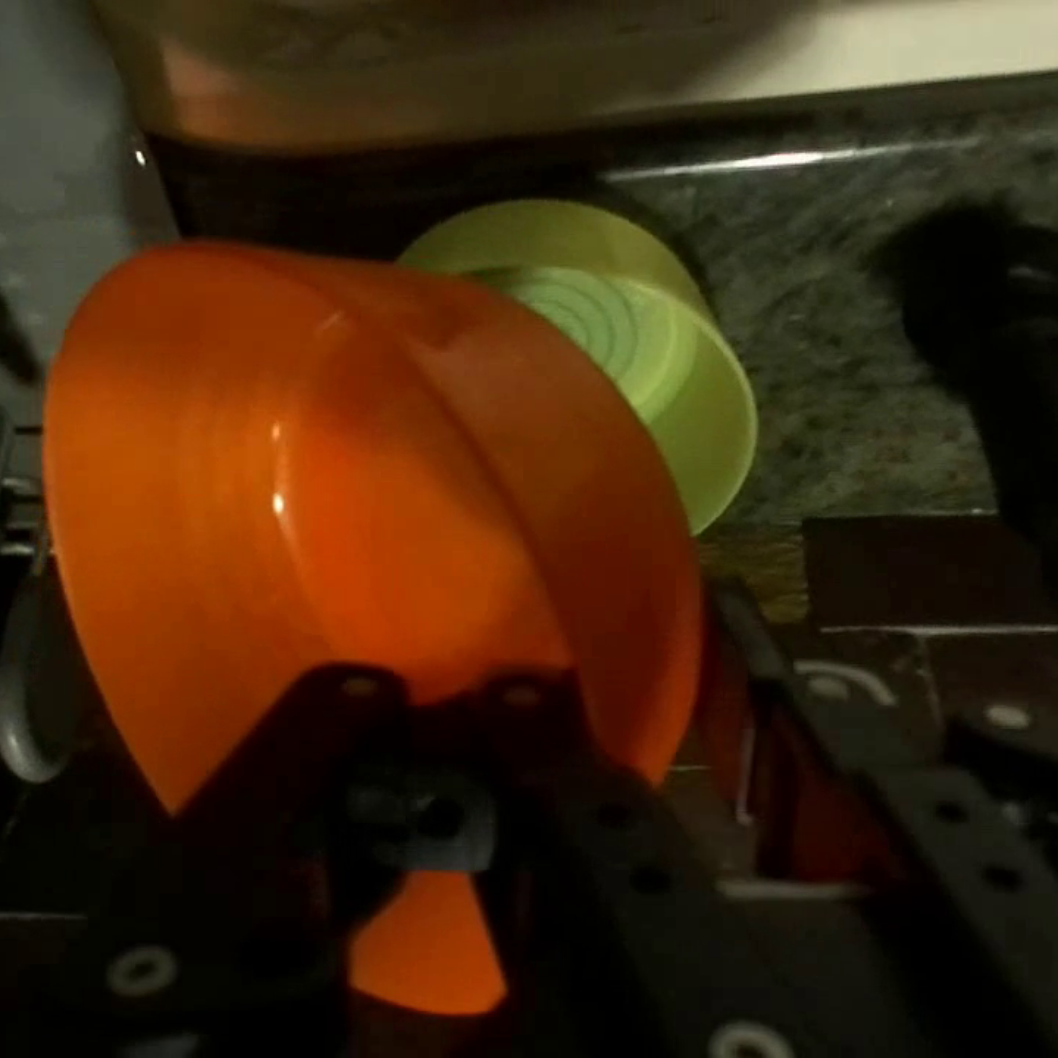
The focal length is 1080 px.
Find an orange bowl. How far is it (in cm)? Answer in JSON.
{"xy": [259, 501], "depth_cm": 22.9}
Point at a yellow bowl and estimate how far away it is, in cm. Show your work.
Location: (572, 259)
Opposite edges: (483, 207), (753, 456)
Apparent size = √((753 - 483)² + (456 - 207)²) = 367 px
Actual size ≈ 9.7 cm
Distance = focal length × actual size / apparent size = 1080 × 9.7 / 367 = 28.5 cm
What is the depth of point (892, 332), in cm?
31.2
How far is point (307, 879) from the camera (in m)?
0.094
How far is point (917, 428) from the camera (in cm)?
33.9
